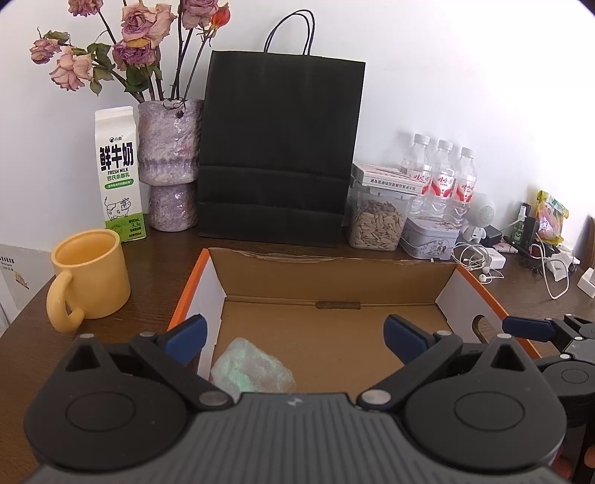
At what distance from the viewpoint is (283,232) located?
483 mm

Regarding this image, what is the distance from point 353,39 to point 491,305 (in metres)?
0.518

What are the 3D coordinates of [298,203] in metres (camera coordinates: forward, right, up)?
(0.462, 0.004, 0.076)

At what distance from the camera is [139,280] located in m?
0.341

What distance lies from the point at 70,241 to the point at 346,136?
0.426 m

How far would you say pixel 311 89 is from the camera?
0.383 metres

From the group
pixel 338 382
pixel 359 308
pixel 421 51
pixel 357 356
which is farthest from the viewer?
pixel 421 51

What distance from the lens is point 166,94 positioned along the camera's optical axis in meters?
0.397

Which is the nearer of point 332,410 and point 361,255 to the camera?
point 332,410

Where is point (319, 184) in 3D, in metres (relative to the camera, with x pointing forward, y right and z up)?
(0.447, 0.039, 0.105)

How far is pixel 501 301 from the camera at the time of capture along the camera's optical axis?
0.383m

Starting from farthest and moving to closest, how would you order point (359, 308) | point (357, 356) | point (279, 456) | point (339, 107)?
point (339, 107) → point (359, 308) → point (357, 356) → point (279, 456)

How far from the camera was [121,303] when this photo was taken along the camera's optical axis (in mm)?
286

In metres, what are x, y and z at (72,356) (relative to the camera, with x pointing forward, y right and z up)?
(0.064, -0.074, -0.036)

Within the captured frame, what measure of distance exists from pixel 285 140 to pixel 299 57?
144 millimetres

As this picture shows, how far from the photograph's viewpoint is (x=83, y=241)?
282 millimetres

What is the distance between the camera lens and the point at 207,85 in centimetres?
37.4

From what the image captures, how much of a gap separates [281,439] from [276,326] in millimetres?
258

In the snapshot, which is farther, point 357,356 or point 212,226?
point 212,226

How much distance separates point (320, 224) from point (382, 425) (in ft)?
1.430

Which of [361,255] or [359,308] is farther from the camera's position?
[361,255]

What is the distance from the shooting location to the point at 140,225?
0.435 meters

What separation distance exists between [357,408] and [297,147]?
417mm
